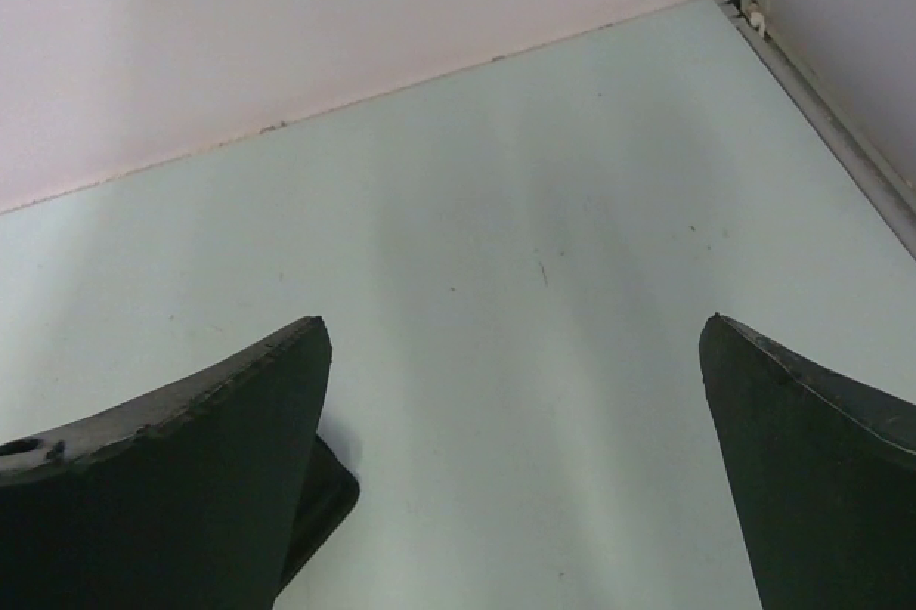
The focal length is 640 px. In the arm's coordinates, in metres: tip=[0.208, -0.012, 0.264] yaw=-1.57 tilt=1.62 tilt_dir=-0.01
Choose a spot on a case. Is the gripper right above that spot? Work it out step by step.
Case: pixel (322, 491)
Where the gripper would land: (636, 603)
Error right in the picture ≈ -0.185 m
Error up in the picture ≈ 0.069 m
Picture right, in the arm's axes = (cos(yaw), sin(yaw)) = (cos(-1.57), sin(-1.57)) = (0.001, -1.000)
Picture up, in the arm's axes = (-sin(yaw), cos(yaw)) = (1.000, 0.001)
Move = error right · picture right + error up · picture up = -0.185 · (0.001, -1.000) + 0.069 · (1.000, 0.001) = (0.069, 0.185) m
New position = tip + move = (0.208, -0.012) + (0.069, 0.185) = (0.277, 0.173) m
Length of the move = √(0.069² + 0.185²) = 0.197 m
Lined up (within 0.02 m)? 0.197 ≥ 0.02, so no
